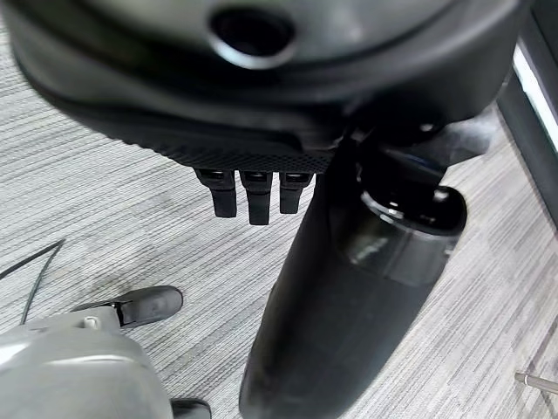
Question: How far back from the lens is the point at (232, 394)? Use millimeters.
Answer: 574 mm.

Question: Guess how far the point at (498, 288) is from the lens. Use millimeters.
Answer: 969 mm.

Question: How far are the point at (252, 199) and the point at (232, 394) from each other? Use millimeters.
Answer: 571 mm.

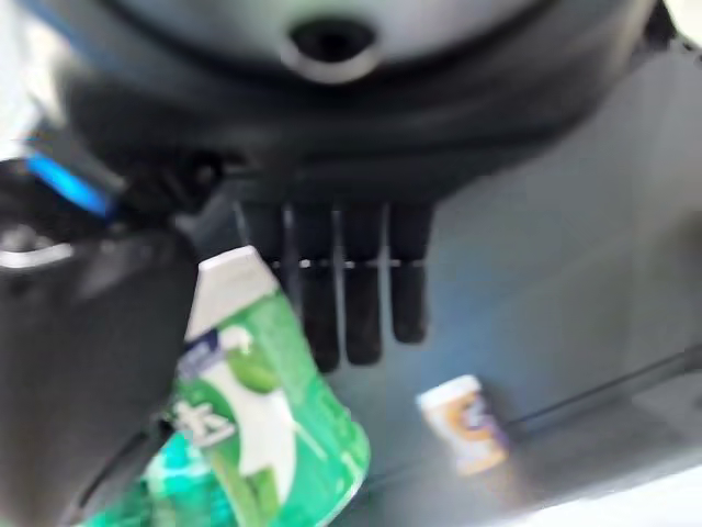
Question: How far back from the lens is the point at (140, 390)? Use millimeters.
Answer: 63 mm.

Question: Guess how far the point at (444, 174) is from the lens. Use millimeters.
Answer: 65 mm.

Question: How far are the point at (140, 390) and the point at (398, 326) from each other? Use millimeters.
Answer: 82 mm.

